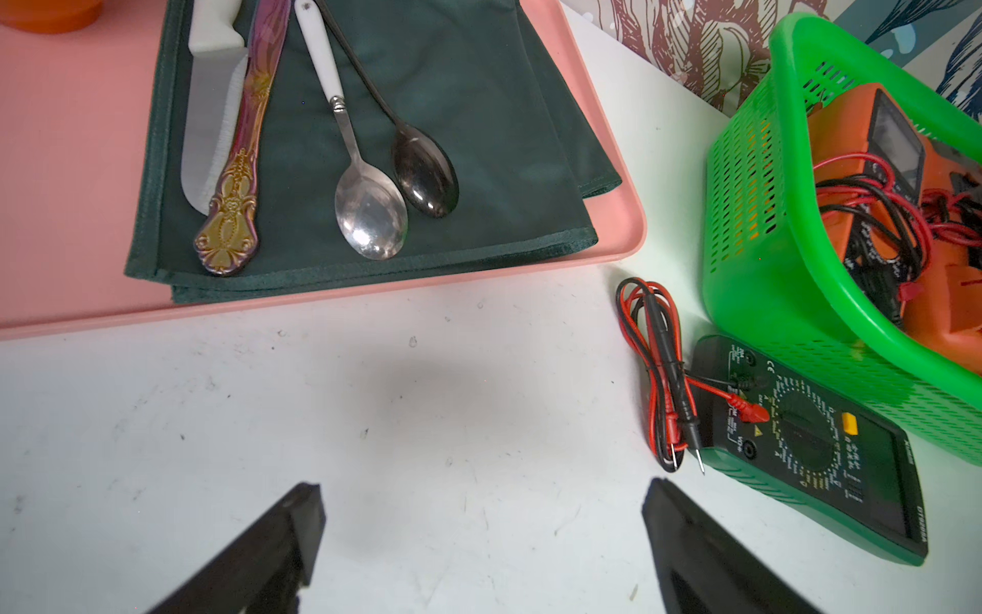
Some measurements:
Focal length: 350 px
Quick one: lateral offset from the jaws to the pink tray at (x=80, y=159)? In inches, please. Count right as positive.
-7.7
In the gripper frame, what is the left/right and up/down move toward the green basket at (x=796, y=213)? In inches, please. Count right and up as positive.
+6.2, +1.8
Distance between end-effector fingertips and the green multimeter at (x=814, y=451)? In inches, please.
9.4
In the image, to point at the pink tray at (x=80, y=159), up or down for the end effector?
up
